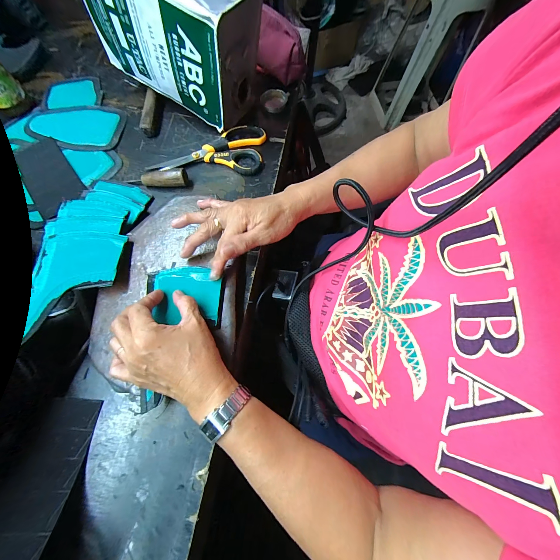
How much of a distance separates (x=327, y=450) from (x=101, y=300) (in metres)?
0.316

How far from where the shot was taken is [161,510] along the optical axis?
0.246 m

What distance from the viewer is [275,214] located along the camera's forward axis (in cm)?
27.9

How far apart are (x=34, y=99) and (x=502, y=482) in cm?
78.0

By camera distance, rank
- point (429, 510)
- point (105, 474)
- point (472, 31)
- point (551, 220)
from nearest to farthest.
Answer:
point (551, 220), point (429, 510), point (105, 474), point (472, 31)

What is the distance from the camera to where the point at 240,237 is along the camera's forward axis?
0.272m

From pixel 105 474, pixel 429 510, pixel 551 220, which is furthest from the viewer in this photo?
pixel 105 474

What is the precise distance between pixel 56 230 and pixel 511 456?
1.593 feet

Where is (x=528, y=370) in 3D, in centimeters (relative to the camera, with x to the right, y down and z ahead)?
(12.7, 4.6, 12.2)

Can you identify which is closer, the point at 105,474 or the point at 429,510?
the point at 429,510

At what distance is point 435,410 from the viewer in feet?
0.501

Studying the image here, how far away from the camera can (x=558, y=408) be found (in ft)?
0.366

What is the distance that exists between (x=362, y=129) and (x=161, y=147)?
1.371 m

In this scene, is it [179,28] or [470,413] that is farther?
[179,28]

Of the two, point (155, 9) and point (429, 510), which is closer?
point (429, 510)

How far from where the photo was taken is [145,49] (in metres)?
0.348

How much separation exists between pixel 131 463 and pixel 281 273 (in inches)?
11.55

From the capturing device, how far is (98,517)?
245 millimetres

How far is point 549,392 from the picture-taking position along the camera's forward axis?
0.115 meters

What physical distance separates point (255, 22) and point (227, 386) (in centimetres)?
48.0

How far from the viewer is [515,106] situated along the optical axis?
14.8 cm

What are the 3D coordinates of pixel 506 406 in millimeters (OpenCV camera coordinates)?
(120, 67, 127)

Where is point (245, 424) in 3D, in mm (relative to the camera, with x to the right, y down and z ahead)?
(-33, 135, 224)
